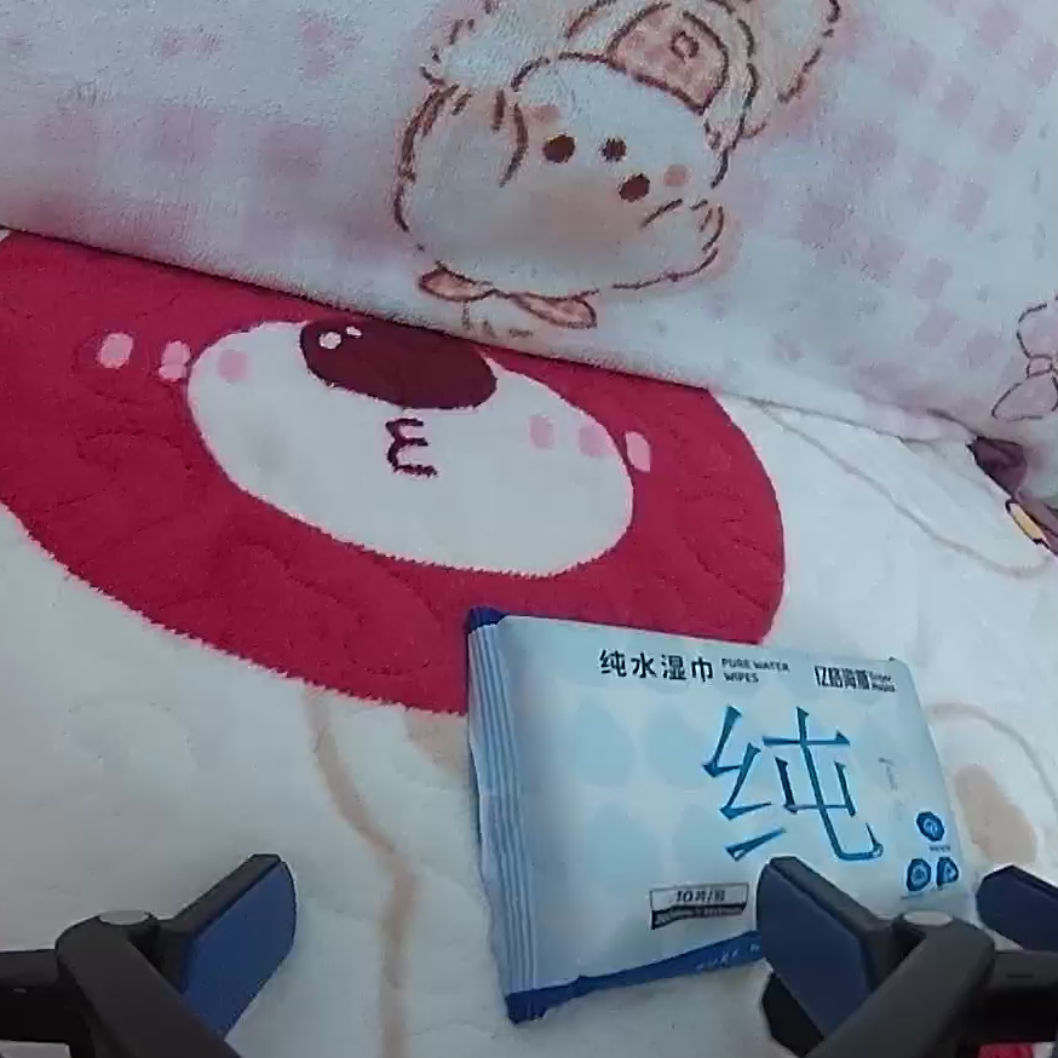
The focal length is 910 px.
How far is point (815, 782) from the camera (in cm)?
18.9
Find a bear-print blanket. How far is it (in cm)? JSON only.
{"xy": [62, 581], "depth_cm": 15.8}
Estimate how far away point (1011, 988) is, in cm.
8.4
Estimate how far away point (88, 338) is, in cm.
18.5
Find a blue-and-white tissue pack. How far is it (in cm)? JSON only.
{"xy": [640, 768], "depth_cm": 17.5}
